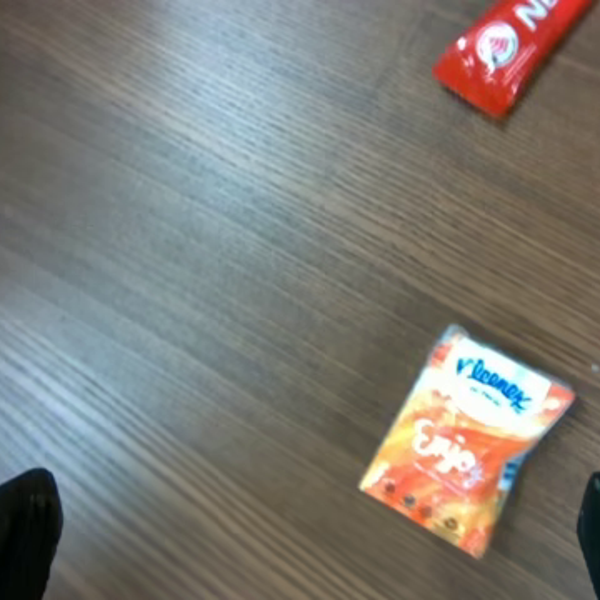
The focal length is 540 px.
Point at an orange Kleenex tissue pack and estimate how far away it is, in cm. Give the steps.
Pixel: (485, 405)
Edge pixels: (416, 522), (513, 358)
Size in the image = sqrt((513 - 416)**2 + (522 - 358)**2) = 191 px
True size ~ 7.1 cm
Distance from the camera = focal length * true size / size in the image = 540 * 7.1 / 191 = 20.1 cm
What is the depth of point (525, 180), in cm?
21.9
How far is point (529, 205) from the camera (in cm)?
21.9
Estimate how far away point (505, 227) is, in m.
0.221
